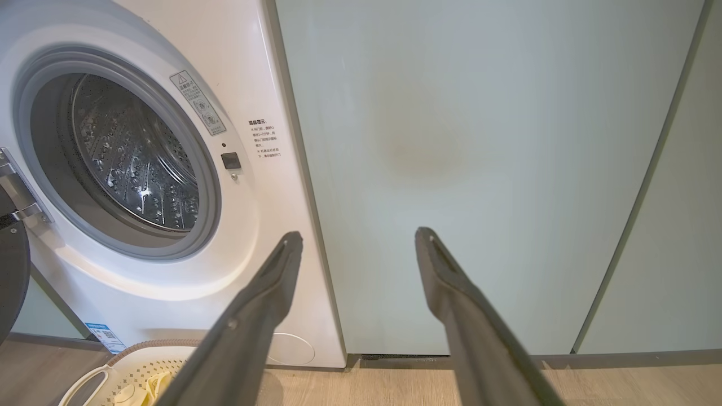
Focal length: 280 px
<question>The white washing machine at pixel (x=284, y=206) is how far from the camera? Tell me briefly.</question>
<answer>About 0.379 m from the camera.</answer>
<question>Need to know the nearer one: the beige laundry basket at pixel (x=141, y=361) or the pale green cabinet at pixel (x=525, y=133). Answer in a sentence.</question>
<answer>The closer one is the pale green cabinet.</answer>
